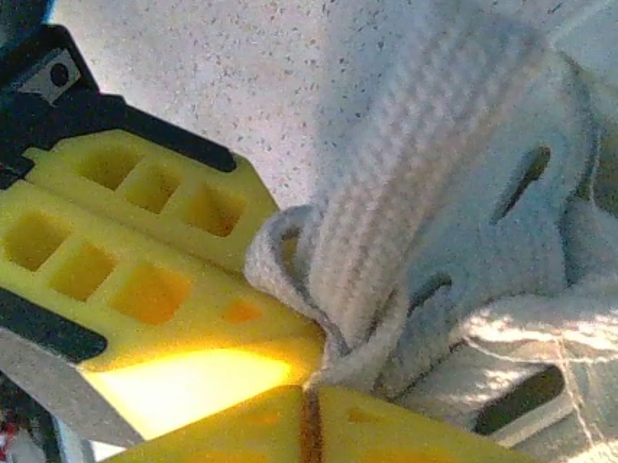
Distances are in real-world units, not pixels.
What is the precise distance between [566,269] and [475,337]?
0.019m

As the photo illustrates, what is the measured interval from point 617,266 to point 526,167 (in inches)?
1.03

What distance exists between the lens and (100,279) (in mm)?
99

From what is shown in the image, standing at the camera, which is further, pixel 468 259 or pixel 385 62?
pixel 385 62

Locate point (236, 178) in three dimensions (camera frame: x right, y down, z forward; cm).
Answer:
(-1.4, -1.0, 11.0)

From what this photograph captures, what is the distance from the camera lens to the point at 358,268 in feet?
0.259

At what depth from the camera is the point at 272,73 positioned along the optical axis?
0.253 metres

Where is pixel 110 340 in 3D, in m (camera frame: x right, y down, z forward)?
(-0.031, 0.017, 0.088)

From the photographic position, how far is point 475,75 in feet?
0.213

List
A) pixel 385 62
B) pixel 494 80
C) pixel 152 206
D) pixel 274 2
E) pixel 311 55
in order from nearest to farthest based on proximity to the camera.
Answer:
pixel 494 80 < pixel 152 206 < pixel 385 62 < pixel 311 55 < pixel 274 2

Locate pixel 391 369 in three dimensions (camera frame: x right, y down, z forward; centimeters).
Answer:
(1.4, 2.4, 10.1)

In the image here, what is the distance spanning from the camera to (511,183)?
0.344ft

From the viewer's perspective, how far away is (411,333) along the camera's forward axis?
10.1cm

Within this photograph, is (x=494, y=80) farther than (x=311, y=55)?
No

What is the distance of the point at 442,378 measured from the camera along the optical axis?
97 mm

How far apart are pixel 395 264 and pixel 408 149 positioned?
18 millimetres

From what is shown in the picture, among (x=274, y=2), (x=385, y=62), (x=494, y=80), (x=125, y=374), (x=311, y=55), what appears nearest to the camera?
(x=494, y=80)

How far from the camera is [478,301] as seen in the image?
96 mm

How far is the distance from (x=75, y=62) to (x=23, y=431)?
14.64 inches

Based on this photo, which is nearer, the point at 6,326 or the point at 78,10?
the point at 6,326

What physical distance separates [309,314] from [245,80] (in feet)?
0.654

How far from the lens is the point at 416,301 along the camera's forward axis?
4.12 inches

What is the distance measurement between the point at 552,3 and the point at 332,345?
12.2 centimetres
